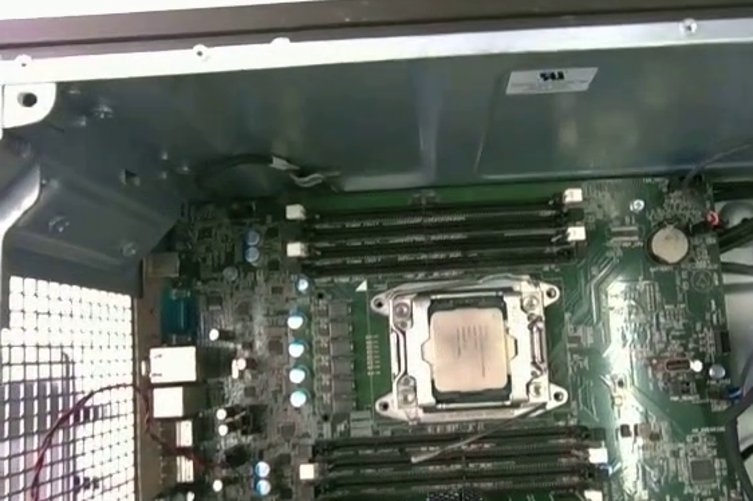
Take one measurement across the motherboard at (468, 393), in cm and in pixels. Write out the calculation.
Actual span ≈ 28.2 cm
Endpoints: (207, 402), (730, 386)
Apparent span = √((730 − 207)² + (402 − 386)²) = 523 px
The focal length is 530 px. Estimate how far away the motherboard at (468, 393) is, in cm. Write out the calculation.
Depth = focal length × actual span / apparent span = 530 × 28.2 / 523 = 28.6 cm
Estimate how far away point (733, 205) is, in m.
0.31
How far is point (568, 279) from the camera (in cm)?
29.2
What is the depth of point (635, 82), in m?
0.19
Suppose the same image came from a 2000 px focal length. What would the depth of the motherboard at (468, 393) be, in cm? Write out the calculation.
Depth = focal length × actual span / apparent span = 2000 × 28.2 / 523 = 107.8 cm
